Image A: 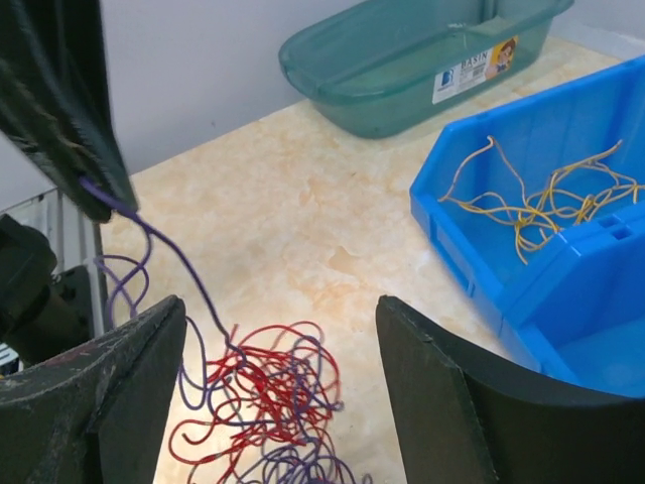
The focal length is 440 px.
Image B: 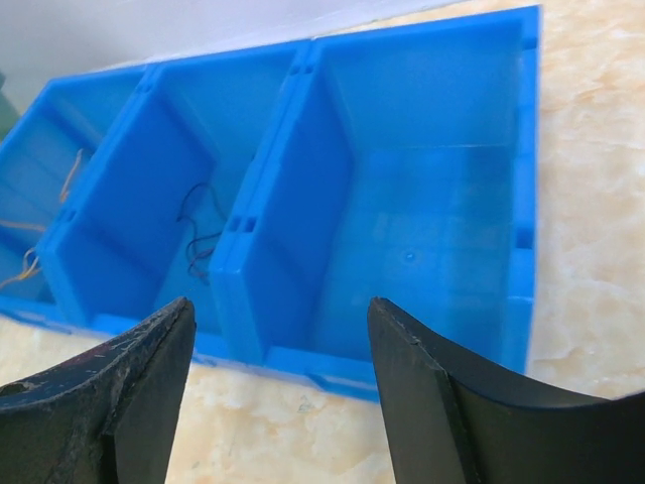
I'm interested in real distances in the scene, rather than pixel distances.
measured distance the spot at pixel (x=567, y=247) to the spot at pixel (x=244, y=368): 24.5 cm
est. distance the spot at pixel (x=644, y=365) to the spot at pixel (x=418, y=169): 20.5 cm
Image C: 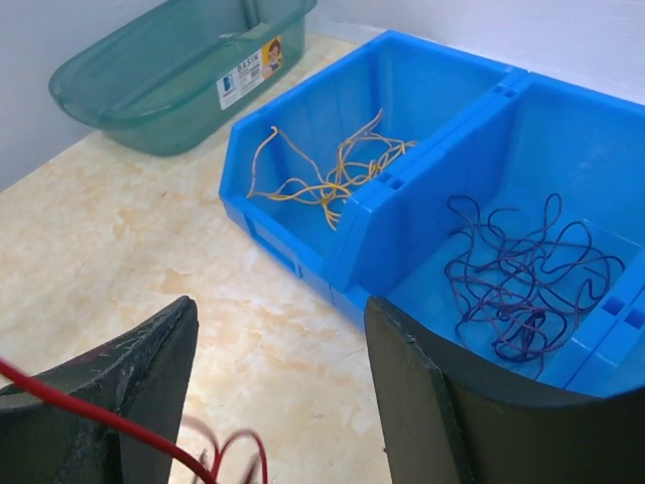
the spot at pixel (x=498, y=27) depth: 57.0 cm
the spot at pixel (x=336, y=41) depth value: 69.2 cm
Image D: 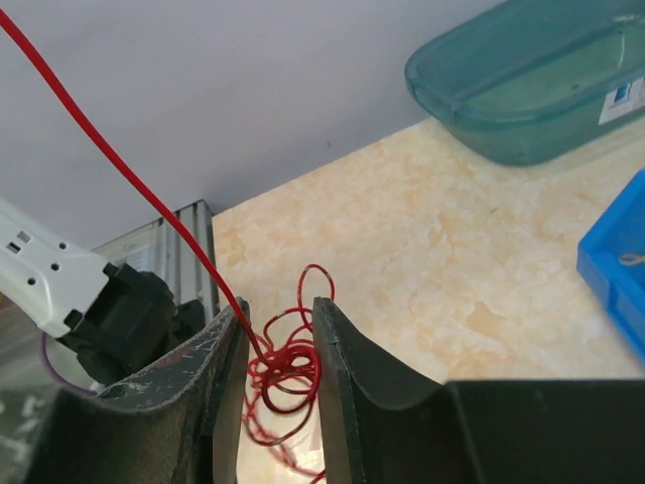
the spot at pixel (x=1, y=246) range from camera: 29.3 cm
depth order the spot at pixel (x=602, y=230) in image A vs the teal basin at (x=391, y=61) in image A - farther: The teal basin at (x=391, y=61) in image A
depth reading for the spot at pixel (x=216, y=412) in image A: 35.6 cm
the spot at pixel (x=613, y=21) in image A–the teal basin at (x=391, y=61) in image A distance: 30.2 cm
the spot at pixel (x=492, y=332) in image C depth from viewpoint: 34.1 cm
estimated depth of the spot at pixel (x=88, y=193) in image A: 12.1 cm
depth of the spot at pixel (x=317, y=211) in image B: 33.0 cm
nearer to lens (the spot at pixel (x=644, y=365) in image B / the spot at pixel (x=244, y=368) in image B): The spot at pixel (x=644, y=365) in image B
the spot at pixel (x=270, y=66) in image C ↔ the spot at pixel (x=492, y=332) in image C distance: 44.2 cm
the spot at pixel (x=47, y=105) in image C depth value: 58.9 cm
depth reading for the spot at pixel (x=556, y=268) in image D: 39.5 cm
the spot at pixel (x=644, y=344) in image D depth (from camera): 29.8 cm
